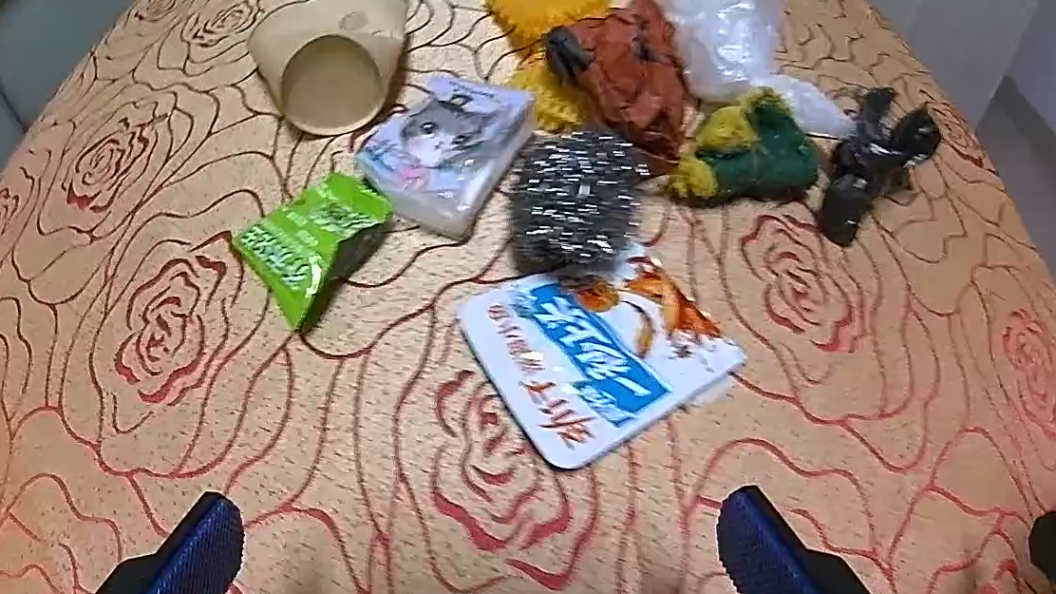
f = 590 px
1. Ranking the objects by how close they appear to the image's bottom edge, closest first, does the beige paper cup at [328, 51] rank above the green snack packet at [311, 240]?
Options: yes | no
no
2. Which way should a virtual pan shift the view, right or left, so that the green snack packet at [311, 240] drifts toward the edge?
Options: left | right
right
